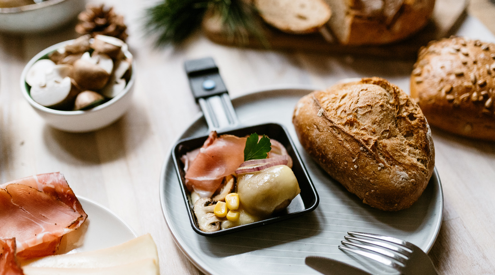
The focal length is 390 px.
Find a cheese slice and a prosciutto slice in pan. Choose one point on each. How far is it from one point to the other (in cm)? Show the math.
Cheese slice: pixel (102, 256), depth ~ 25.9 cm
Prosciutto slice in pan: pixel (219, 162), depth ~ 29.9 cm
Gap in the image plane ~ 9.6 cm
Depth gap = 29.9 - 25.9 = 4.0 cm
Straight-line distance = sqrt(gap in the image plane**2 + depth gap**2) = sqrt(9.6**2 + 4.0**2) = 10.4 cm
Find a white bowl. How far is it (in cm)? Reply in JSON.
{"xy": [80, 116], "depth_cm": 33.1}
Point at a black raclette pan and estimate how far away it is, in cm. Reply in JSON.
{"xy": [231, 125], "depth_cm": 34.9}
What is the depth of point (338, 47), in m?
0.439
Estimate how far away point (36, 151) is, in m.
0.352
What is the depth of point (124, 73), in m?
0.353
